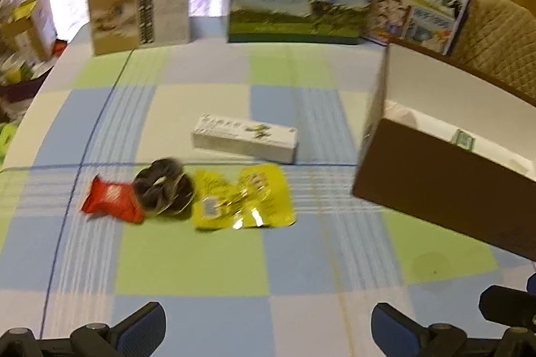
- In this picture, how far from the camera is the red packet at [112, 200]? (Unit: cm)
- 34.9 cm
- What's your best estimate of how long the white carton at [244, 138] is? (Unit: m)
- 0.128 m
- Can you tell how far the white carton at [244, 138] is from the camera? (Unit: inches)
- 16.6 in
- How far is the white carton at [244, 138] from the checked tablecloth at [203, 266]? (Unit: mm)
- 167 mm
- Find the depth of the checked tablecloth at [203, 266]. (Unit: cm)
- 34.3 cm
